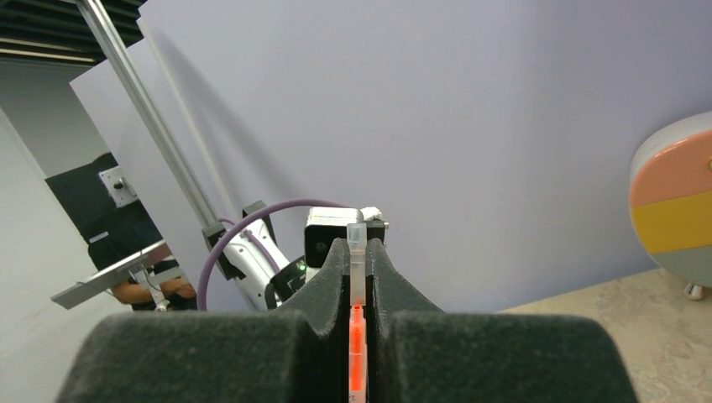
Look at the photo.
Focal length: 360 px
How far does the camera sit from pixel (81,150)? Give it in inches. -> about 109 in
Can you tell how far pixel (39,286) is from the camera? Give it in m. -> about 2.21 m
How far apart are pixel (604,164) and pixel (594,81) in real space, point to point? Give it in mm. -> about 154 mm
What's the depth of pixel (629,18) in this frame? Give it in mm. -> about 597 mm
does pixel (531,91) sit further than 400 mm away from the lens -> yep
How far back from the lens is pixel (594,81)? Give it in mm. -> about 639 mm
